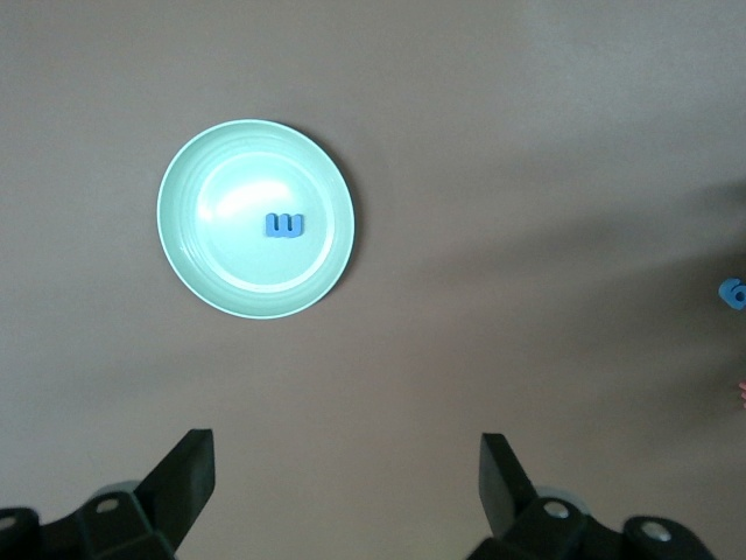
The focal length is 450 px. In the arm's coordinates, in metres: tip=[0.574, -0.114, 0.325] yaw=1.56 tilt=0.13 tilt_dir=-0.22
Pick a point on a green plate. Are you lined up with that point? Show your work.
Green plate: pixel (192, 267)
Spot straight below the gripper: (375, 277)
Gap right in the image ≈ -0.192 m
Gap up in the image ≈ 0.017 m
Image right, in the arm's axes = (cos(yaw), sin(yaw)) = (cos(1.56), sin(1.56)) = (0.011, 1.000)
Image up, in the arm's axes = (-sin(yaw), cos(yaw)) = (-1.000, 0.011)
Move = gap right * image right + gap up * image up = -0.192 * (0.011, 1.000) + 0.017 * (-1.000, 0.011) = (-0.019, -0.192) m
Target = tip + move = (0.574, -0.114) + (-0.019, -0.192) = (0.555, -0.306) m
Length of the move = sqrt((-0.019)^2 + (-0.192)^2) = 0.193 m
Lined up (within 0.02 m)? 0.193 >= 0.02, so no
